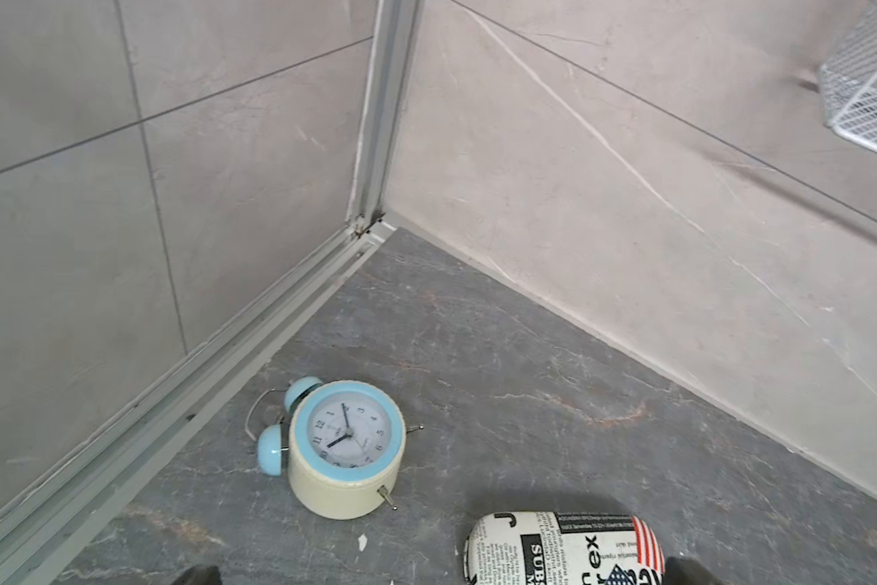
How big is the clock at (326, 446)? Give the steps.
Physical span ≈ 9.8 cm
Endpoints: (260, 435), (401, 459)
Span in pixels = √((401 − 260)² + (459 − 435)²) = 143 px
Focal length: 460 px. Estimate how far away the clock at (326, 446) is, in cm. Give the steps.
Distance = focal length × physical span / span in pixels = 460 × 9.8 / 143 = 31.5 cm
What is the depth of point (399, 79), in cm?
49.6
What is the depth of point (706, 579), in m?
0.084
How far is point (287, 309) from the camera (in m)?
0.492
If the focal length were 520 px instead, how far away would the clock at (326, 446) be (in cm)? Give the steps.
Distance = focal length × physical span / span in pixels = 520 × 9.8 / 143 = 35.6 cm
